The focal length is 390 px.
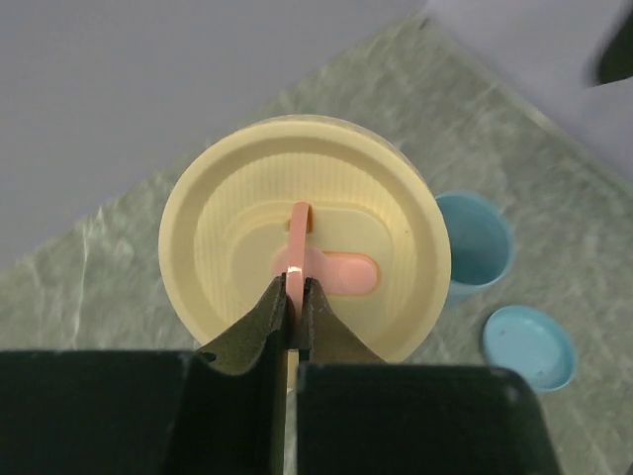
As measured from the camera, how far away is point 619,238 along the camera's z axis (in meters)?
0.60

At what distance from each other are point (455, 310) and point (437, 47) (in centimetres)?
49.3

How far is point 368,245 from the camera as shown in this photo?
0.15 m

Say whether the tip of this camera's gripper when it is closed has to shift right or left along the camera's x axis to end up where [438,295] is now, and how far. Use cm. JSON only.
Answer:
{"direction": "right", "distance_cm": 5.5}

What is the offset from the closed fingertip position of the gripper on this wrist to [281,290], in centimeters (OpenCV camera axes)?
(-0.5, -0.1, -2.3)

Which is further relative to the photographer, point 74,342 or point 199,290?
point 74,342

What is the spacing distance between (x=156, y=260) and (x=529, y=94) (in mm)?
708

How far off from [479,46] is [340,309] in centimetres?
75.8

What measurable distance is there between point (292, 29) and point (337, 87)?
0.13 meters

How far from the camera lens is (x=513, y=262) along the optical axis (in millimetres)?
561

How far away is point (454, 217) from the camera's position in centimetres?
45.0

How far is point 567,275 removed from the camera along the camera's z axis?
56.3 centimetres

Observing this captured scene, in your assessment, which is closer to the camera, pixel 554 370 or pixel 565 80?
pixel 554 370

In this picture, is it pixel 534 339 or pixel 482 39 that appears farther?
pixel 482 39

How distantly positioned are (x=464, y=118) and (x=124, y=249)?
0.57m

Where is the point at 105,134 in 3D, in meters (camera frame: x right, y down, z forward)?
(-0.248, -0.125, 0.454)

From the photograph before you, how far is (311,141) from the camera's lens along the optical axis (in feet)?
0.45

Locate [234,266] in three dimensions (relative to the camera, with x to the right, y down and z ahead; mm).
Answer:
(-33, 11, 159)

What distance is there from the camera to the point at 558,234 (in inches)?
23.19

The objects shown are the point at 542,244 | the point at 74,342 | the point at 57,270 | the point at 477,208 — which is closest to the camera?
the point at 477,208

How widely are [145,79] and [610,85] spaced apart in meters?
0.69

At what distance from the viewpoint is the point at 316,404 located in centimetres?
3.1

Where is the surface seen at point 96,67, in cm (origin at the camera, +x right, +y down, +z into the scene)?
(-22.3, -17.5, 39.0)

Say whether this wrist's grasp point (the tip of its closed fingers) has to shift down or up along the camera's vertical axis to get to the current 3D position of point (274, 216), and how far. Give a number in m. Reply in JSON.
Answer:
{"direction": "up", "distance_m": 0.027}

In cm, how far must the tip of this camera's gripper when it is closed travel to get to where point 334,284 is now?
1.4

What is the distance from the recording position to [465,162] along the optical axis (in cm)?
62.1

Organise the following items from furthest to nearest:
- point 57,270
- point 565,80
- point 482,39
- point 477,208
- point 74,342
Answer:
point 482,39, point 565,80, point 57,270, point 74,342, point 477,208
